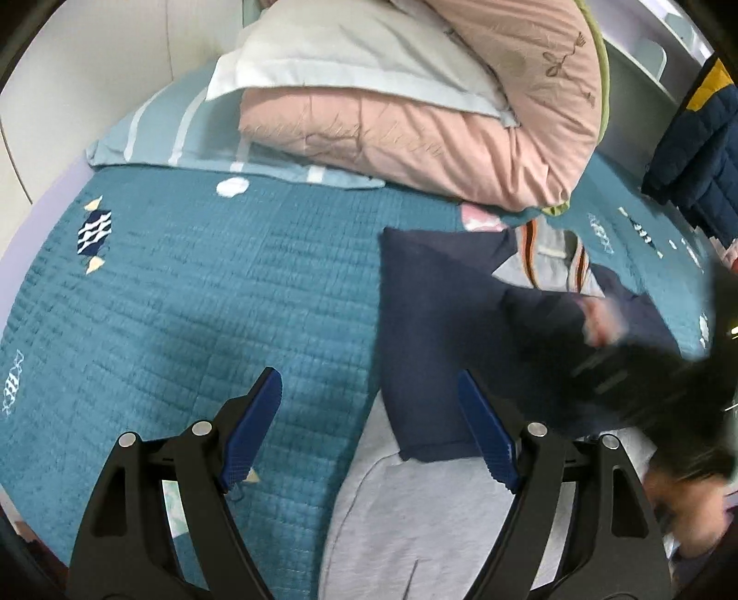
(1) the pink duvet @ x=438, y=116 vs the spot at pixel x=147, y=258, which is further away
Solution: The pink duvet @ x=438, y=116
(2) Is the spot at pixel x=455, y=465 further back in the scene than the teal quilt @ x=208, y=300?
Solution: No
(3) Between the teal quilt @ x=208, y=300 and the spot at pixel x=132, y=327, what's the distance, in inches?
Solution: 3.1 in
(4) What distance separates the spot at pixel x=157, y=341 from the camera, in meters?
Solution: 0.180 m
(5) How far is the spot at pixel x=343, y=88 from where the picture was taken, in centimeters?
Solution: 23.3 cm
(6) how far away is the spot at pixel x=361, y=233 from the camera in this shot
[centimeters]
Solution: 27.6 cm
